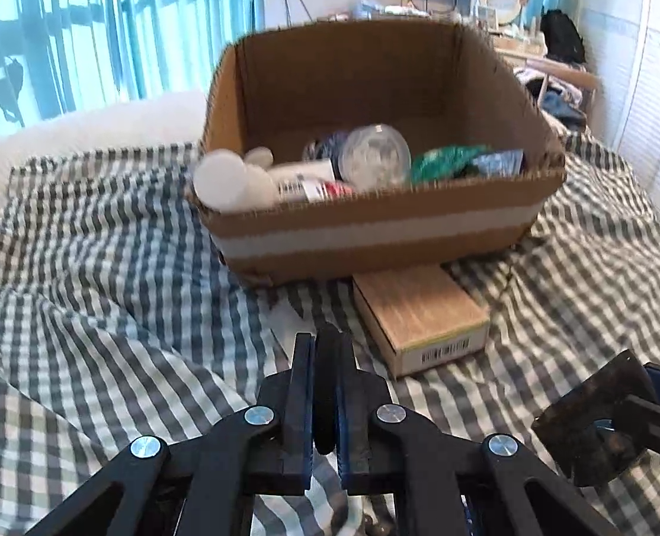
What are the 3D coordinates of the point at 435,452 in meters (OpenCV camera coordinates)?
(0.022, 0.039, 0.067)

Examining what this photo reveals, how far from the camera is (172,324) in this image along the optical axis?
282mm

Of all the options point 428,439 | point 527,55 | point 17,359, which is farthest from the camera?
point 527,55

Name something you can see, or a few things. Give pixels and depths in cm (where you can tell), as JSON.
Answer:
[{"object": "open cardboard box", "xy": [375, 237], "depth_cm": 25.3}, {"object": "thin black ring", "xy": [327, 382]}, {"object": "cup", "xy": [594, 426]}]

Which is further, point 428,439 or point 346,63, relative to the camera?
point 346,63

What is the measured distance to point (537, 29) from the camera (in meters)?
1.76

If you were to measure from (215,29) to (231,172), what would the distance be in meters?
2.10

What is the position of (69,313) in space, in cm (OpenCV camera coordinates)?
(-22.7, 4.2, 25.9)

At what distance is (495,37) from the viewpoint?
5.413ft

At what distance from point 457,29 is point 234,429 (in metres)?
0.41

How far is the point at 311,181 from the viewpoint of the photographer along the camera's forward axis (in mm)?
280

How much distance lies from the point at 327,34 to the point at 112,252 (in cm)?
31.0

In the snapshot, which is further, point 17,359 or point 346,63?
point 346,63

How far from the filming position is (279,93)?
373 mm

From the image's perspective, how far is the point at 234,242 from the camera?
23.4 cm

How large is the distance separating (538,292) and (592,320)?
60 mm

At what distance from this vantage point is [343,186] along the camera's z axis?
0.28 metres

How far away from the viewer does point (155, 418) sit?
0.20 meters
